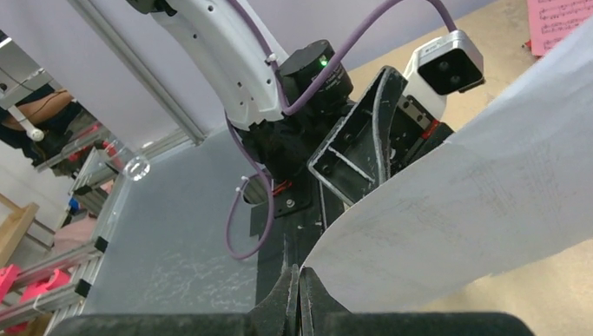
Q: i need the depth for pixel 381,123
(a) 148 mm
(b) 276 mm
A: b
Q: Depth estimate for pixel 411,2, please.
(a) 369 mm
(b) 1610 mm
(c) 176 mm
(d) 770 mm
A: d
Q: depth check: pixel 335,201 vs pixel 134,78, which is farther
(a) pixel 134,78
(b) pixel 335,201
A: a
Q: How far is pixel 426,108 from me, looking through this camera?
(a) 198 mm
(b) 330 mm
A: b
Q: As seen in the photo, which lies farther from the camera: pixel 385,148 or pixel 208,238?
(a) pixel 208,238
(b) pixel 385,148
A: a
Q: Not the pixel distance, the real one: how far is pixel 134,78 from pixel 426,108?
(a) 423 mm
(b) 771 mm
(c) 1404 mm
(d) 2557 mm
A: b
Q: Pixel 385,148 to pixel 208,238, how far?
(a) 317 mm
(b) 210 mm
(c) 139 mm
(d) 479 mm
A: d
